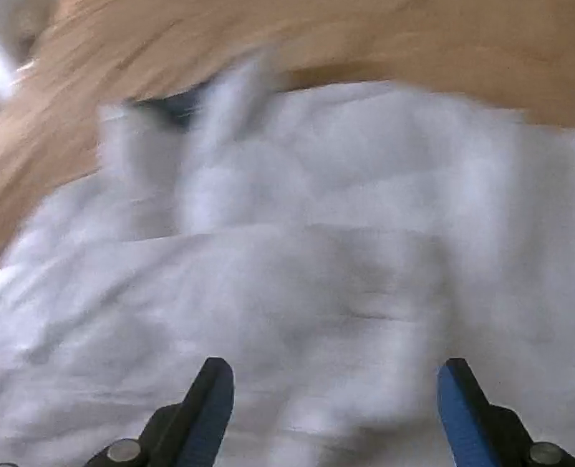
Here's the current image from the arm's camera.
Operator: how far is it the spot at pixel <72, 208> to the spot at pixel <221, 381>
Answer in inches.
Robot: Looks like 14.9 in.
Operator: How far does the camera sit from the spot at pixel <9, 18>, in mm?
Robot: The depth is 1495 mm.
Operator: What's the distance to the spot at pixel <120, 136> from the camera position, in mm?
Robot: Approximately 434 mm.
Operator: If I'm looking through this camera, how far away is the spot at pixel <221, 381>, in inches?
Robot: Looks like 4.3 in.
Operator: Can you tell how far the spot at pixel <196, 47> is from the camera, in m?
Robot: Somewhere near 0.603 m.
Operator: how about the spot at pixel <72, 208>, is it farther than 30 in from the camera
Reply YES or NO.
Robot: NO
